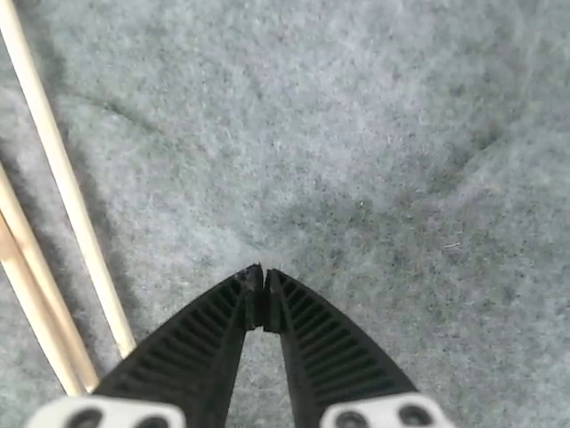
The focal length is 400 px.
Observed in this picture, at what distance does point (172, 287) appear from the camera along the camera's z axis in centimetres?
14.5

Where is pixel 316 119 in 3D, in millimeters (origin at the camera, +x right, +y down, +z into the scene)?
(8, -34, 141)

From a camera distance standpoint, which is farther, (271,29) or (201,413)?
(271,29)

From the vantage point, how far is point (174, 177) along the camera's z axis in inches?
5.51

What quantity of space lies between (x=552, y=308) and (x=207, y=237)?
134mm

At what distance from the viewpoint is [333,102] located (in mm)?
141

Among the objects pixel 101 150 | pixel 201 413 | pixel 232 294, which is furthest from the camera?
pixel 101 150

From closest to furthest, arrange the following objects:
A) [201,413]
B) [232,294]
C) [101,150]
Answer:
1. [201,413]
2. [232,294]
3. [101,150]

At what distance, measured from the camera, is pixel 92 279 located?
0.137 m

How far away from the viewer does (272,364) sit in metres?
0.151

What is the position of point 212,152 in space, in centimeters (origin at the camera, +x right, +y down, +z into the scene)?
(-2.8, -2.2, 14.0)

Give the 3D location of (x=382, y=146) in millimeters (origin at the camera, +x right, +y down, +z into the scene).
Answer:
(32, -24, 144)

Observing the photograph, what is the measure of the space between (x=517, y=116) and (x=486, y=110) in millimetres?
12

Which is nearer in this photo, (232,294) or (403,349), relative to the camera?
(232,294)

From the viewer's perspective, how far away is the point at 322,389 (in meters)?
0.084

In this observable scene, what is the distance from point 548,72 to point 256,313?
0.131 metres

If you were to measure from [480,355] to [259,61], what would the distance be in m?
0.137

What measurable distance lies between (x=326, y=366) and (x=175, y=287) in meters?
0.074

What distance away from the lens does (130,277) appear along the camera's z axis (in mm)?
144

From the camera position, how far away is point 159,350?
9.1 centimetres

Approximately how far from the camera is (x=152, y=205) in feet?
0.462

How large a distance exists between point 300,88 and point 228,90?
0.081ft

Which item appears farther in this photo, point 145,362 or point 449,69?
point 449,69
